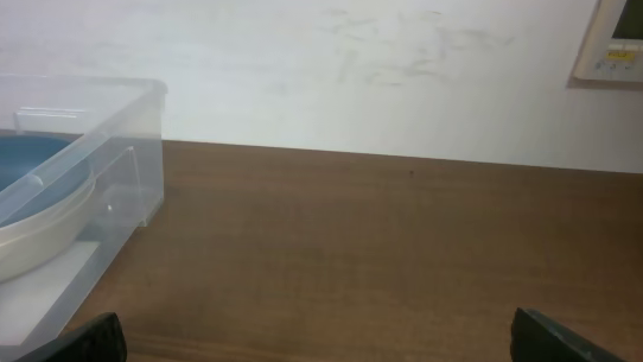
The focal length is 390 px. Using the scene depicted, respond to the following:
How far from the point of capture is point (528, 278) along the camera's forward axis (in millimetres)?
379

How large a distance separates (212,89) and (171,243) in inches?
11.22

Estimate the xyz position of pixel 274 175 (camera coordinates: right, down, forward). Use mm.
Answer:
(-67, -8, 542)

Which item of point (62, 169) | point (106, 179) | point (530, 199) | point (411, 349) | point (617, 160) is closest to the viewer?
point (62, 169)

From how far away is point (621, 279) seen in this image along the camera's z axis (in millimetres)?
387

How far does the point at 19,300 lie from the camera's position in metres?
0.31

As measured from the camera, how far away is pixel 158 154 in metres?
0.43

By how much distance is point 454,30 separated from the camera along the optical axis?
0.53 metres

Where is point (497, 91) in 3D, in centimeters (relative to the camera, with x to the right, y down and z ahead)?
(25.4, -12.8, 56.6)

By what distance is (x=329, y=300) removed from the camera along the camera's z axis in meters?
0.34

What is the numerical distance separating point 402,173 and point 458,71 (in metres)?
0.16

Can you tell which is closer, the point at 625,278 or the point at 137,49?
the point at 625,278

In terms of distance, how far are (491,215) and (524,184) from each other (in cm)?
12.3

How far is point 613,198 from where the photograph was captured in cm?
54.1

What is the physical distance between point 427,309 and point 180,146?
45.3 centimetres

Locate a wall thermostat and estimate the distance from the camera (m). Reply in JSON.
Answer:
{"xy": [638, 29], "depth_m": 0.504}

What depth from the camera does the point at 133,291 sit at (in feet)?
1.08

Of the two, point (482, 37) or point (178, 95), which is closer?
point (482, 37)
